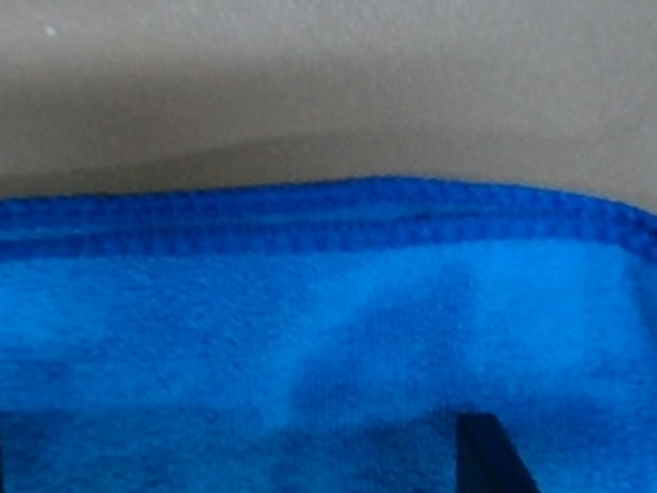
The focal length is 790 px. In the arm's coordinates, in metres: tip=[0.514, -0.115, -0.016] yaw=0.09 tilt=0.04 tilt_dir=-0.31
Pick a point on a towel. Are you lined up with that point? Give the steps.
Towel: pixel (224, 378)
Where the gripper would land: (229, 433)
Gap right in the image: about 0.000 m
Gap up in the image: about 0.016 m
Image right, in the arm's axes = (cos(yaw), sin(yaw)) = (cos(0.09), sin(0.09)) = (0.996, 0.090)
Image up, in the arm's axes = (-sin(yaw), cos(yaw)) = (-0.090, 0.996)
Move = gap right * image right + gap up * image up = 0.000 * (0.996, 0.090) + 0.016 * (-0.090, 0.996) = (-0.001, 0.016) m
Target = tip + move = (0.514, -0.115) + (-0.001, 0.016) = (0.513, -0.099) m
Distance to move = sqrt((-0.001)^2 + 0.016^2) = 0.016 m
Lined up (within 0.02 m)? 0.016 < 0.02, so yes
